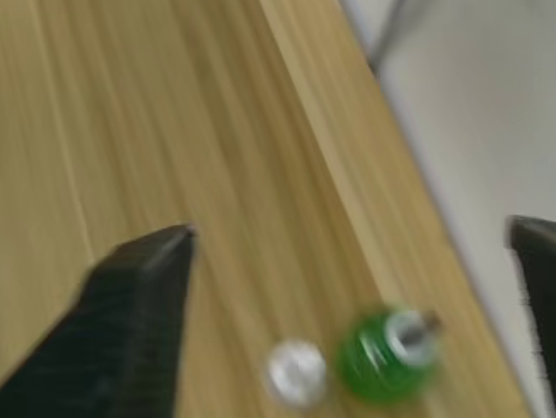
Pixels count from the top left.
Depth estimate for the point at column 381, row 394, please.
31.8 cm
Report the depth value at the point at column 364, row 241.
37.0 cm
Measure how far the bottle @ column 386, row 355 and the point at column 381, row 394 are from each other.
2.5 cm
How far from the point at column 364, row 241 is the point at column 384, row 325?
6.9 cm
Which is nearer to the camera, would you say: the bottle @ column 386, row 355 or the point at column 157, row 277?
the point at column 157, row 277
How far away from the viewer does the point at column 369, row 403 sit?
32.9 cm
